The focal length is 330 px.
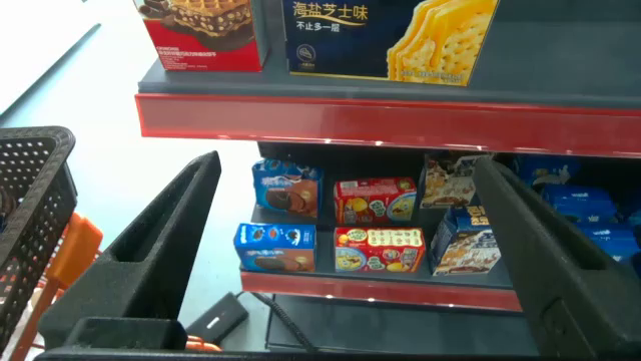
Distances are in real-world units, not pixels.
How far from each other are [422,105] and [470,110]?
0.115 feet

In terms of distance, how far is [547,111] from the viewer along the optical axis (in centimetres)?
23.6

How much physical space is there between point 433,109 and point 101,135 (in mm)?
1598

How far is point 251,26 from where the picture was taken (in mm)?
245

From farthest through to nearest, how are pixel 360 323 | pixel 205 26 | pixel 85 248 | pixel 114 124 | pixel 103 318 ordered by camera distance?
pixel 114 124 → pixel 360 323 → pixel 85 248 → pixel 205 26 → pixel 103 318

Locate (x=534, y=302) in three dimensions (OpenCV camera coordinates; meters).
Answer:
(0.059, 0.033, 0.090)

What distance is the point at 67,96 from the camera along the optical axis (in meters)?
1.603

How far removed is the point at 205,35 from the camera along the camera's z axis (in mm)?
253

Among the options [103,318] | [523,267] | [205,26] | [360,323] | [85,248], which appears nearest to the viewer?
[103,318]

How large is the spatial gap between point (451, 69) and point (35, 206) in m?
0.379

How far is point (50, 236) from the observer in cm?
33.7

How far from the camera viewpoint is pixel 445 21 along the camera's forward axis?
0.220 metres

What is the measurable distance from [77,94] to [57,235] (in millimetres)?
1626

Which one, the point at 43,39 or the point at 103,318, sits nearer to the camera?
the point at 103,318

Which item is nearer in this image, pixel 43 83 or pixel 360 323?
pixel 360 323

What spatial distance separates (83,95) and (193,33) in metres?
1.743

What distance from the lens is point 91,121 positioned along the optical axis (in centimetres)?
150.4

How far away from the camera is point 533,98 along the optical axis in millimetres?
239

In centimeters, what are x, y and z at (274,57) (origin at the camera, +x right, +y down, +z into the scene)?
(-3.7, -10.8, 28.3)

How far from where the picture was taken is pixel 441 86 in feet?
0.828

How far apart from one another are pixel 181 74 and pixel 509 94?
0.842 feet

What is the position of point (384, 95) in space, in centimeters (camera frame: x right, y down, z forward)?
(4.9, -6.6, 24.8)
